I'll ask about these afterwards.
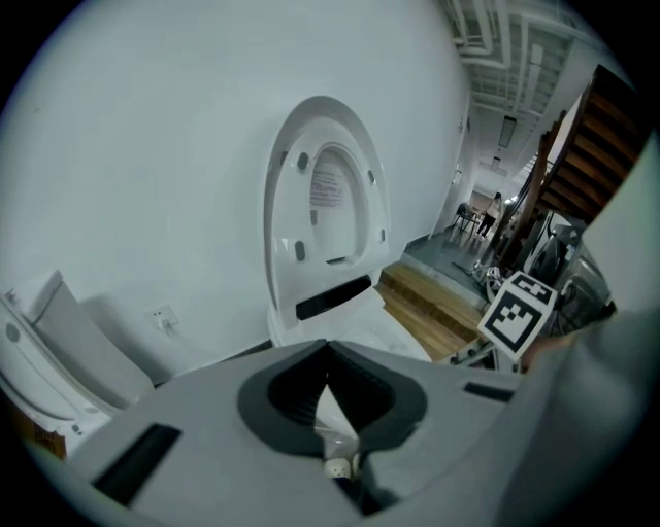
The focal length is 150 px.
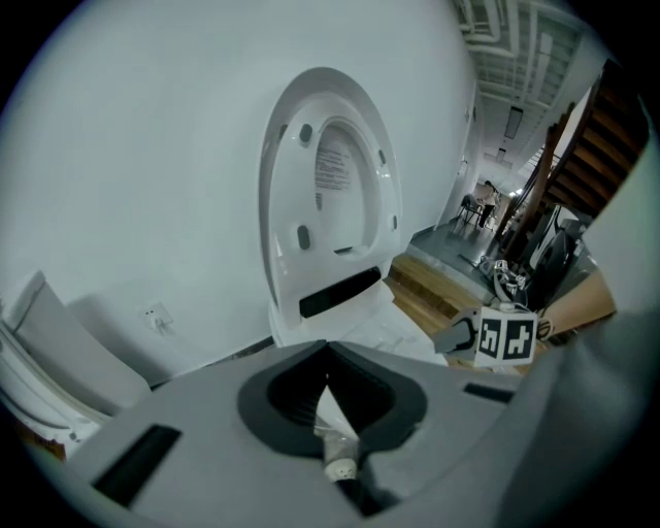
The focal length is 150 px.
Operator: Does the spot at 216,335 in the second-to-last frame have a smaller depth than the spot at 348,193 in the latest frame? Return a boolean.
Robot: false
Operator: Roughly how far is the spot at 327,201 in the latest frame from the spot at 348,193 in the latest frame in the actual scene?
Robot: around 72mm
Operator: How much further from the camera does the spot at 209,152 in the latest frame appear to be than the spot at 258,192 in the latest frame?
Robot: around 30mm
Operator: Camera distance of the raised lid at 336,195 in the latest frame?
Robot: around 364mm
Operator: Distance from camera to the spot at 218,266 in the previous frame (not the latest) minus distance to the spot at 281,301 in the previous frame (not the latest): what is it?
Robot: around 82mm
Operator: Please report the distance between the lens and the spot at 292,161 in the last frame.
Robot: around 216mm
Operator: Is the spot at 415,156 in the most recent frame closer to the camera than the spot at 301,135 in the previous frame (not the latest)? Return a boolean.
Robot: false
